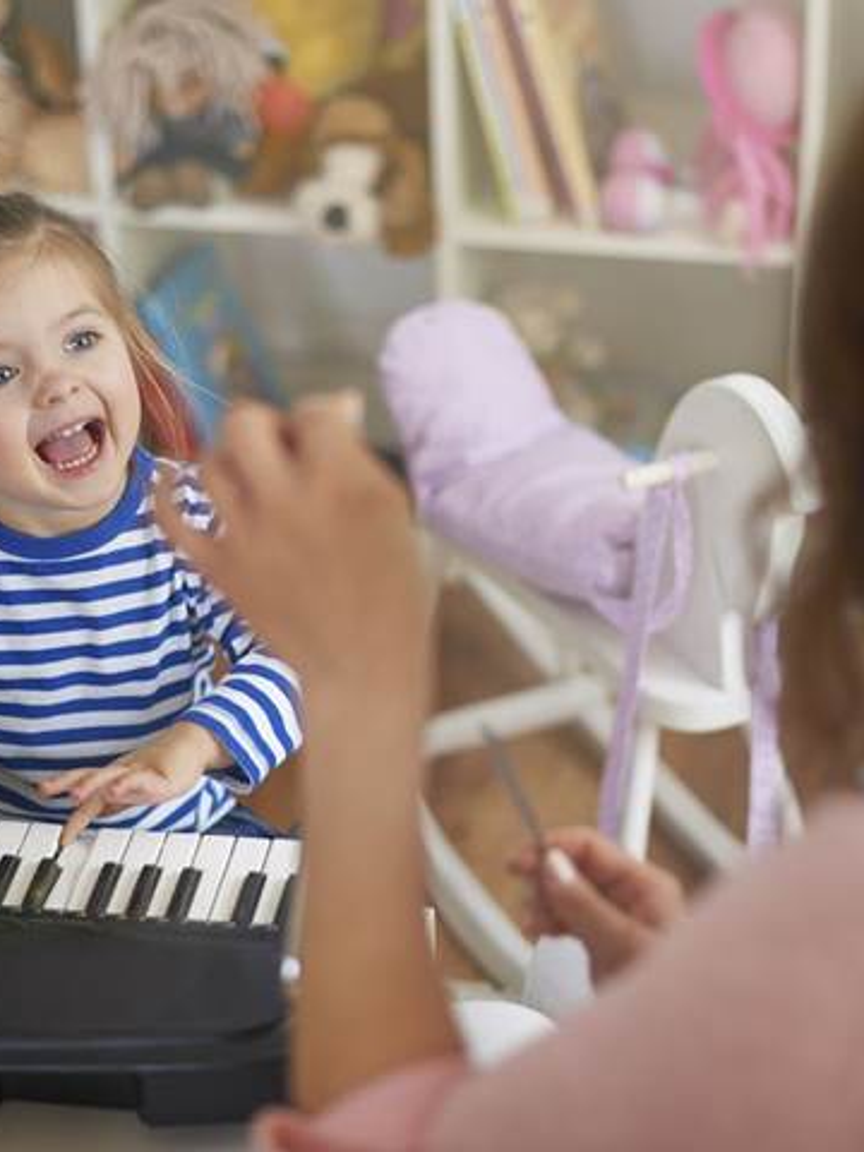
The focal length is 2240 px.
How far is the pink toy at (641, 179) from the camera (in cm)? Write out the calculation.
Endpoints: (637, 126), (637, 232)
True size ~ 12.3 cm
Size in pixels = 232 - 126 = 106 px
Distance from the camera = focal length * true size / size in pixels = 2240 * 12.3 / 106 = 259.9 cm
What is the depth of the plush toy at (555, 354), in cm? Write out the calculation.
Endpoints: (513, 282), (616, 430)
True size ~ 22.7 cm
Size in pixels = sqrt((616 - 513)**2 + (430 - 282)**2) = 180 px
Distance from the camera = focal length * true size / size in pixels = 2240 * 22.7 / 180 = 282.5 cm
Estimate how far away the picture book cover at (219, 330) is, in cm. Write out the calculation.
Endpoints: (198, 244), (278, 403)
True size ~ 23.3 cm
Size in pixels = sqrt((278 - 198)**2 + (403 - 244)**2) = 178 px
Distance from the camera = focal length * true size / size in pixels = 2240 * 23.3 / 178 = 293.2 cm
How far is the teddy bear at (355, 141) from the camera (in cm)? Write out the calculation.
Endpoints: (390, 72), (391, 255)
True size ~ 22.1 cm
Size in pixels = sqrt((391 - 390)**2 + (255 - 72)**2) = 183 px
Distance from the camera = focal length * true size / size in pixels = 2240 * 22.1 / 183 = 270.5 cm
